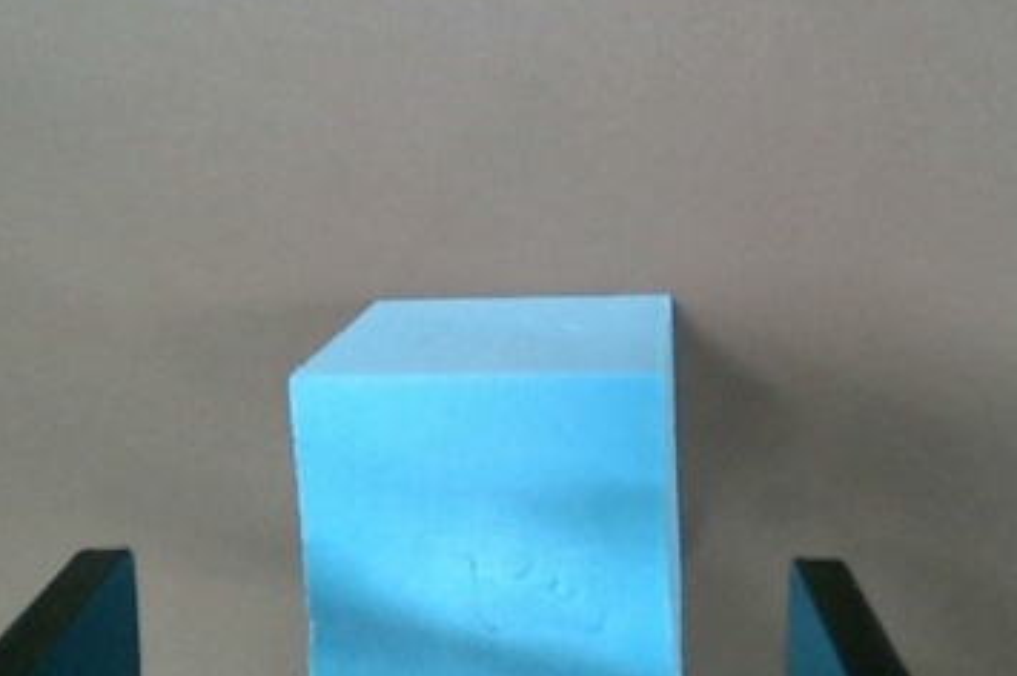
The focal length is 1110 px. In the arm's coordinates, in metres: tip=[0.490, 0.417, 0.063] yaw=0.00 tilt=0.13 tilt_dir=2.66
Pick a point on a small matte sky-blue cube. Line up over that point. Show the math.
Small matte sky-blue cube: pixel (485, 442)
Spot straight below the gripper: (478, 566)
Offset right in the image ≈ 0.001 m
Offset up in the image ≈ 0.020 m
Image right, in the arm's axes = (cos(yaw), sin(yaw)) = (cos(0.00), sin(0.00)) = (1.000, 0.000)
Image up, in the arm's axes = (-sin(yaw), cos(yaw)) = (0.000, 1.000)
Move = offset right * image right + offset up * image up = 0.001 * (1.000, 0.000) + 0.020 * (0.000, 1.000) = (0.001, 0.020) m
New position = tip + move = (0.490, 0.417) + (0.001, 0.020) = (0.491, 0.437) m
Distance to move = sqrt(0.001^2 + 0.020^2) = 0.02002 m
Lined up to begin with (within 0.02 m)? 0.02002 >= 0.02, so no
